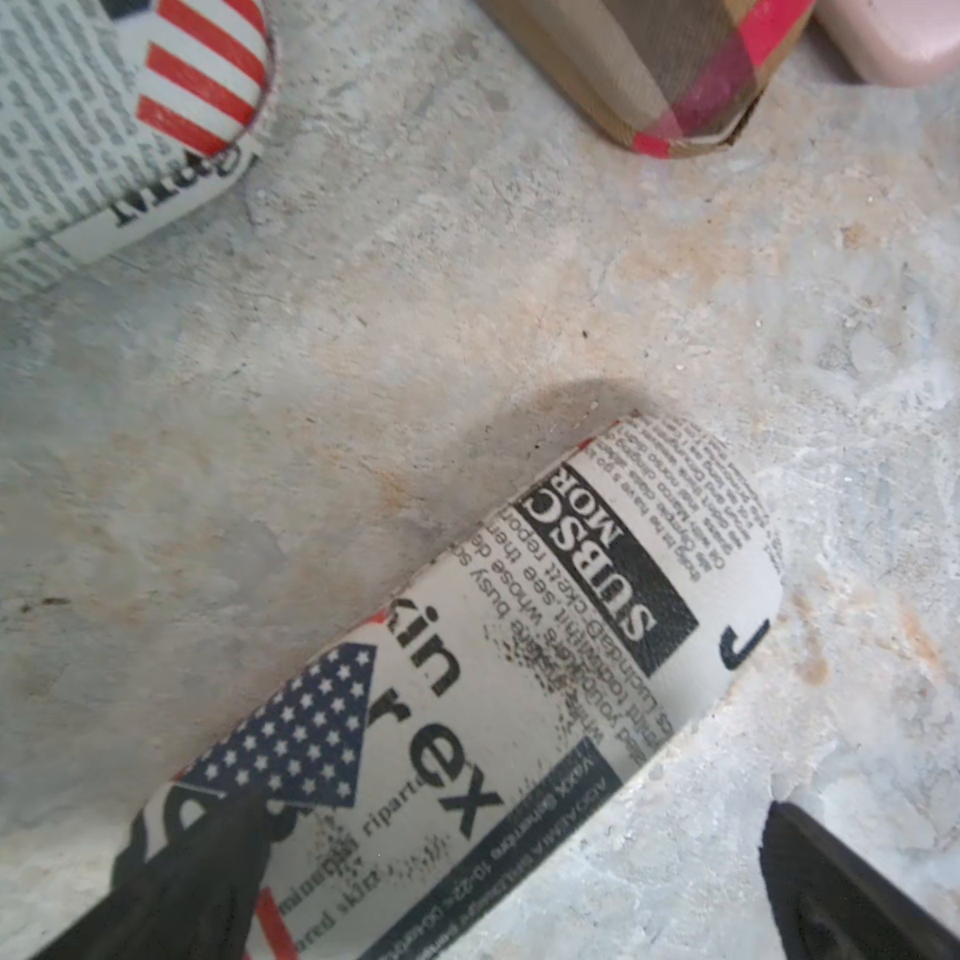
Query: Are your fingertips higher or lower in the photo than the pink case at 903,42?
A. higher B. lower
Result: B
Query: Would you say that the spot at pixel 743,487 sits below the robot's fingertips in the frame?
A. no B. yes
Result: A
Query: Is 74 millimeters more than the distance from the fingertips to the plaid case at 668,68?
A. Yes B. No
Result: B
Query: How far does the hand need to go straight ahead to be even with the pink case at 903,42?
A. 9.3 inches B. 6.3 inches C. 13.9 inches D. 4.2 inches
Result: D
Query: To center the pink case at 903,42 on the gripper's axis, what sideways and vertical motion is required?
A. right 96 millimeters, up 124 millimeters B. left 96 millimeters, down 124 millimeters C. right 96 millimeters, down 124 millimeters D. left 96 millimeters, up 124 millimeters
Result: A
